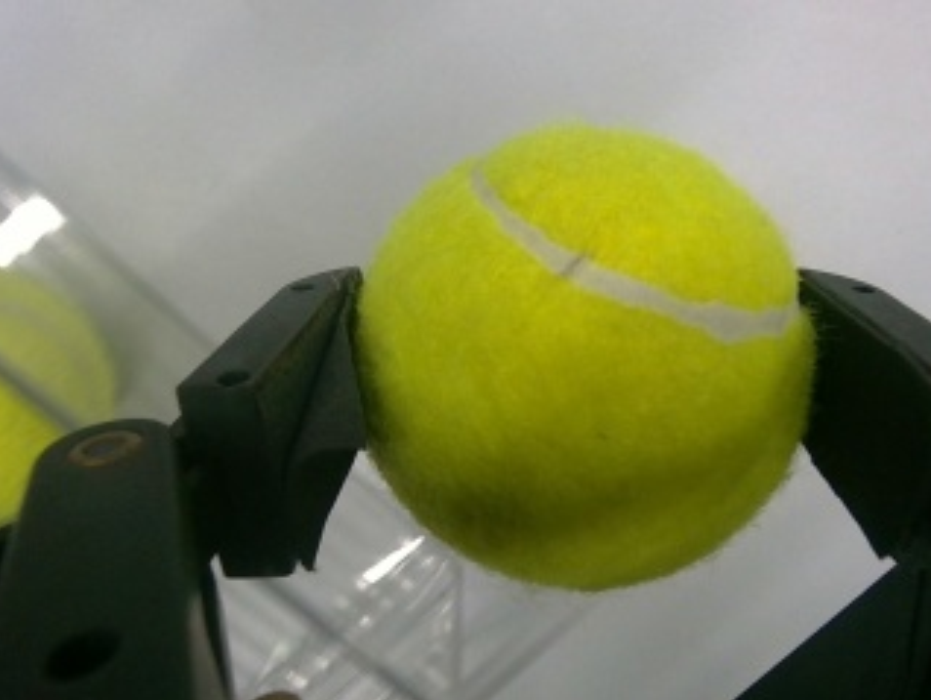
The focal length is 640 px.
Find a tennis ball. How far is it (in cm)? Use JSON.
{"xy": [584, 338], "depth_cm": 7.5}
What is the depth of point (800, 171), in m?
0.200
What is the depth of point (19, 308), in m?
0.158
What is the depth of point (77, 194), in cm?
17.9
